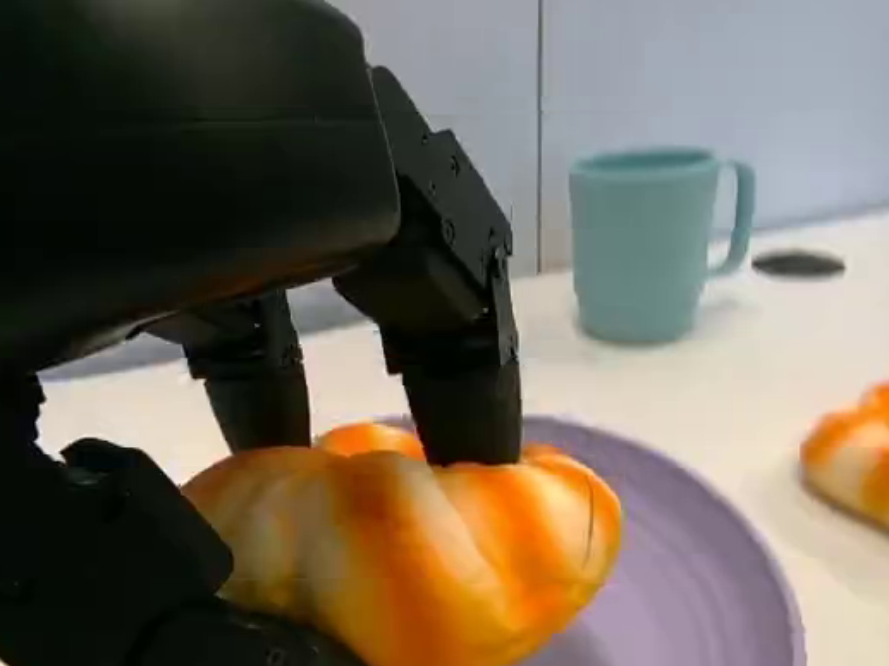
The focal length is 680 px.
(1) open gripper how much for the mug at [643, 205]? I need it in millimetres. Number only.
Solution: 96
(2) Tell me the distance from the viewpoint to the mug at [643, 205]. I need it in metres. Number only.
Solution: 0.331
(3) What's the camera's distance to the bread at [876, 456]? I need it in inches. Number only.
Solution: 9.0
